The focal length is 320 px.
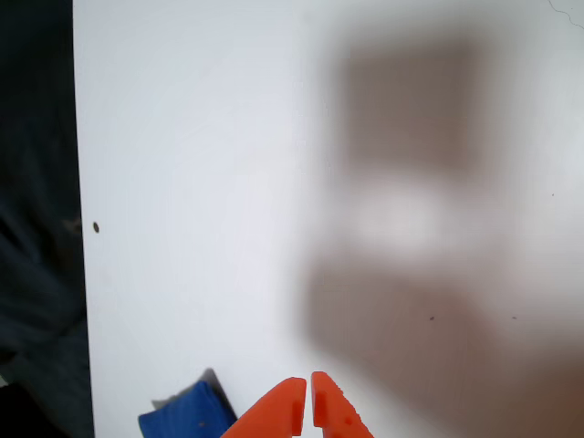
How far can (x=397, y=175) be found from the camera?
0.09 meters

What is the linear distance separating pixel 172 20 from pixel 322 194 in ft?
0.33

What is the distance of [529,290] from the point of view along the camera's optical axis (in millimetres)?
74

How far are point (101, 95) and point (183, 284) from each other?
0.12 metres

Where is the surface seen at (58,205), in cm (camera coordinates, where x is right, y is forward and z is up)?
(-25.0, 34.3, 1.9)

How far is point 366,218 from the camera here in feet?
0.32

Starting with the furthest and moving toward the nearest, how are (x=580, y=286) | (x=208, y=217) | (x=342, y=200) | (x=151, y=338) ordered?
(x=151, y=338)
(x=208, y=217)
(x=342, y=200)
(x=580, y=286)

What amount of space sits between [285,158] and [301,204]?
18 millimetres

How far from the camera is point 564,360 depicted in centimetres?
7.2

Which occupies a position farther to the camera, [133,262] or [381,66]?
[133,262]

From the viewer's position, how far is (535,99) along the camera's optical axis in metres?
0.07

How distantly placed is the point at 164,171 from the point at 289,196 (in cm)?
8.1

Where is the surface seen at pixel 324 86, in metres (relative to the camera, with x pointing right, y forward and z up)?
(0.011, 0.100, 0.043)

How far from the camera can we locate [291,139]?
0.11 m

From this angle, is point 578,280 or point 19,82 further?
point 19,82

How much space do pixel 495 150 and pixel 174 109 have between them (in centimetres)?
13.2

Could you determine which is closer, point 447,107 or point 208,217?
point 447,107

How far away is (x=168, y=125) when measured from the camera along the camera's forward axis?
0.505 feet

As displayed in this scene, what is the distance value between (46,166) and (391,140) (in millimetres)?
358

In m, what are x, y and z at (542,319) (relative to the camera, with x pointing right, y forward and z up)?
(0.059, 0.074, -0.022)

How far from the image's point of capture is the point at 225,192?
142 mm

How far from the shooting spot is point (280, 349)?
0.14 m

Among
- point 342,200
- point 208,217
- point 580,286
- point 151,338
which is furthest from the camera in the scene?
point 151,338
